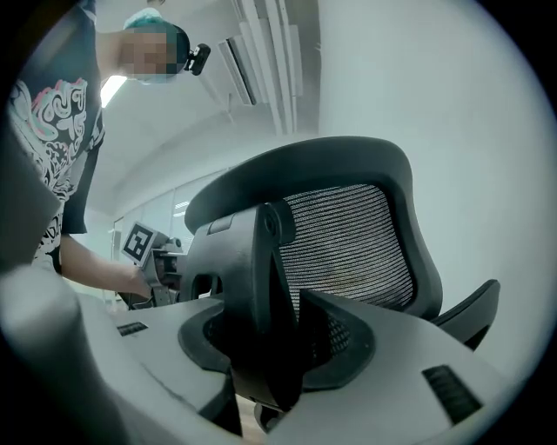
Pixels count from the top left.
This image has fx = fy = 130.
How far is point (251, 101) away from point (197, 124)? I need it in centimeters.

121.0 cm

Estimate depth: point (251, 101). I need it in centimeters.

126.0 cm

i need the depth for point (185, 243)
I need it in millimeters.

1617 mm

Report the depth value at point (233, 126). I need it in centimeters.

186.3 cm

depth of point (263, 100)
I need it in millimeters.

1269 mm

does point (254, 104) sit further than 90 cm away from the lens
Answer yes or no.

yes

